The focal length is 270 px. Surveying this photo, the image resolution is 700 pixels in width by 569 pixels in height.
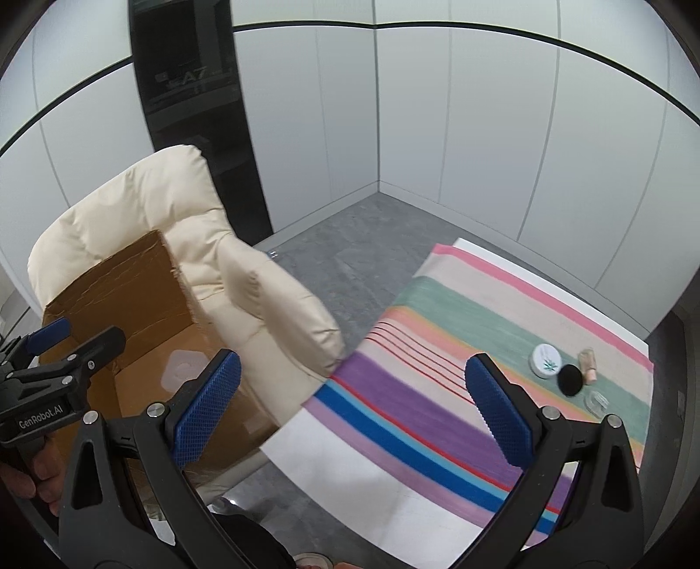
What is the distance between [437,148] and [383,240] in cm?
54.2

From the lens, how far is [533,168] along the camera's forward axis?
2.852 feet

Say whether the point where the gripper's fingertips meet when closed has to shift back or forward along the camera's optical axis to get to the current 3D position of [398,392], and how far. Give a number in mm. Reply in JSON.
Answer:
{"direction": "forward", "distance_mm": 201}

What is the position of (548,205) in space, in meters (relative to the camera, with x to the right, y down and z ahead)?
(0.842, -0.299, 0.897)

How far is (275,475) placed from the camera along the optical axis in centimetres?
59.7

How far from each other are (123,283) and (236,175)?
760 mm

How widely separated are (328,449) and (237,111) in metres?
1.062

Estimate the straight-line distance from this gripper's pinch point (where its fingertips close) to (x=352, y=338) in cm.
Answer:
81.5

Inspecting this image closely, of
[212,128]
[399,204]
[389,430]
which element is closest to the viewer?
[389,430]

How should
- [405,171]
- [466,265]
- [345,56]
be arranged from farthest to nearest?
[405,171] > [345,56] > [466,265]

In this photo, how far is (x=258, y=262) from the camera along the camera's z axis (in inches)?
16.36

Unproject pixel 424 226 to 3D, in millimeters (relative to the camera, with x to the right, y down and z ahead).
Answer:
(376, -253, 1350)

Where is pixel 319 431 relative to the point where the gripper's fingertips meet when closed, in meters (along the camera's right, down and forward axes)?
(-0.041, 0.159, 0.168)

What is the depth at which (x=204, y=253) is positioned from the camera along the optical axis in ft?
1.644

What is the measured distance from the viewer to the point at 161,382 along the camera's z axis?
343mm

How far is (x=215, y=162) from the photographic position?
0.865 meters

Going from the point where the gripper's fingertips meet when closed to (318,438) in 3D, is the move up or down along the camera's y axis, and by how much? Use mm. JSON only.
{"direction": "down", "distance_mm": 166}

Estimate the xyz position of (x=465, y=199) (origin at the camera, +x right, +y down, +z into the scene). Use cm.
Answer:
(56.9, -37.8, 122.4)

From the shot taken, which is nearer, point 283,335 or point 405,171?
point 283,335

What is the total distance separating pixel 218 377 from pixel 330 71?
4.280 ft

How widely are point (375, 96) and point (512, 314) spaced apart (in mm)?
1323

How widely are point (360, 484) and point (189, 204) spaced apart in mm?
565

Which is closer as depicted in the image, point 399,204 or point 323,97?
point 323,97

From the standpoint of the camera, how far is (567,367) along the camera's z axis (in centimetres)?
30.6

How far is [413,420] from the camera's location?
11.81 inches

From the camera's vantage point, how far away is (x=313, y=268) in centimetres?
118.3

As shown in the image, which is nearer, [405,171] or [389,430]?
[389,430]
